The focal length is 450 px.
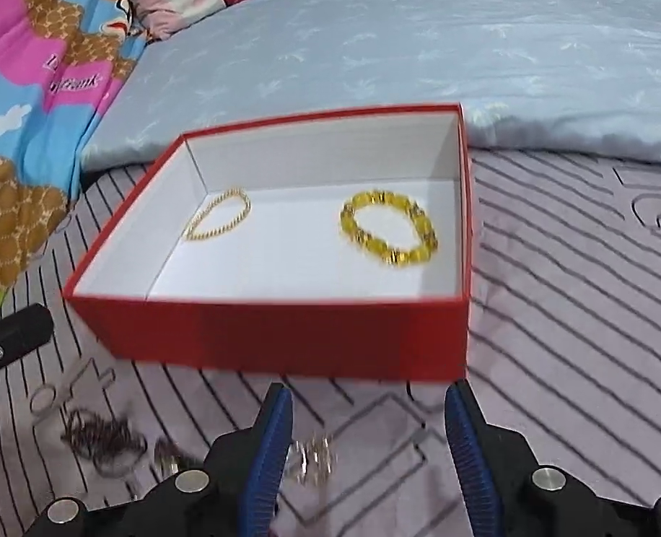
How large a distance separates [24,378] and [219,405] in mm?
185

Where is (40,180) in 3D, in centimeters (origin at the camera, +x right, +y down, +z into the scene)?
(-35.5, -10.9, 45.6)

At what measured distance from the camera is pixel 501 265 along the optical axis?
10.22 inches

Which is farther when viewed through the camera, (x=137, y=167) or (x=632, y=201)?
(x=137, y=167)

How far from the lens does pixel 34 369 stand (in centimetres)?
28.5

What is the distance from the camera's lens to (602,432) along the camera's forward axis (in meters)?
0.173

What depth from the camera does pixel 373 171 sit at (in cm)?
34.2

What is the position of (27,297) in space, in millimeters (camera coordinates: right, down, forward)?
(-287, 23, 350)

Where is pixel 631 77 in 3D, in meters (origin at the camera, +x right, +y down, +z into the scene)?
(0.308, -0.205, 0.358)

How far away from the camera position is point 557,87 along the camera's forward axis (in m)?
0.350

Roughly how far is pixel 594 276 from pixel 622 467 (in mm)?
120

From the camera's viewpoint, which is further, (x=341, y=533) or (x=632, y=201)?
(x=632, y=201)

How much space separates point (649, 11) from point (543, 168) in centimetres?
57.1

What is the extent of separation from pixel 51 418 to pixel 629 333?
14.39 inches

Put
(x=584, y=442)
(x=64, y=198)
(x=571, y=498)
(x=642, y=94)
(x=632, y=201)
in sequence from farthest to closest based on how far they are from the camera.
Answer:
1. (x=64, y=198)
2. (x=642, y=94)
3. (x=632, y=201)
4. (x=584, y=442)
5. (x=571, y=498)

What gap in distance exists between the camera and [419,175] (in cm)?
33.6

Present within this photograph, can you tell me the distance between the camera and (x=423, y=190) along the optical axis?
0.330m

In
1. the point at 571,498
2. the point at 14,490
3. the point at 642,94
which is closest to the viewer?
the point at 571,498

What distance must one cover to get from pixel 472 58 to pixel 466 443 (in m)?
0.440

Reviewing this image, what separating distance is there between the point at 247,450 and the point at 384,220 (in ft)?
0.788

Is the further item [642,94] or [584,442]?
[642,94]

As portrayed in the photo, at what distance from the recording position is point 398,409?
0.693 feet

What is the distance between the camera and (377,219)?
12.36 inches
